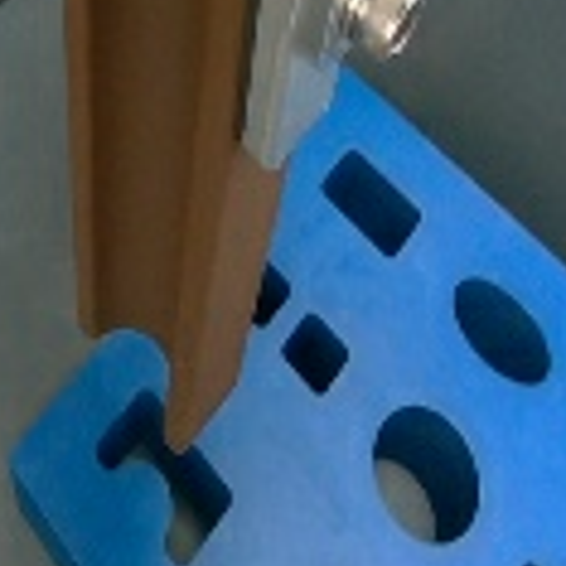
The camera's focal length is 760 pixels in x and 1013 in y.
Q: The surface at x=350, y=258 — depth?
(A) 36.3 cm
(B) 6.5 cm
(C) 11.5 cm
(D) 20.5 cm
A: (A)
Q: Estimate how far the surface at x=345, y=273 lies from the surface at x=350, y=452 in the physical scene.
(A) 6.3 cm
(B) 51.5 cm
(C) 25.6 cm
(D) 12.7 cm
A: (A)
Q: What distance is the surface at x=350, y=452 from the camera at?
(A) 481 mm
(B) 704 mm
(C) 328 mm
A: (C)
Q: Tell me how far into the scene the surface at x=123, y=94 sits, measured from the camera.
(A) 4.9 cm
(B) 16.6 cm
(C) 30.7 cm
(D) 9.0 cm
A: (B)
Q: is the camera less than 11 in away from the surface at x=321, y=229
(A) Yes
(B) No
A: (B)
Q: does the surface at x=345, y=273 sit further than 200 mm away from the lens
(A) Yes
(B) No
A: (A)
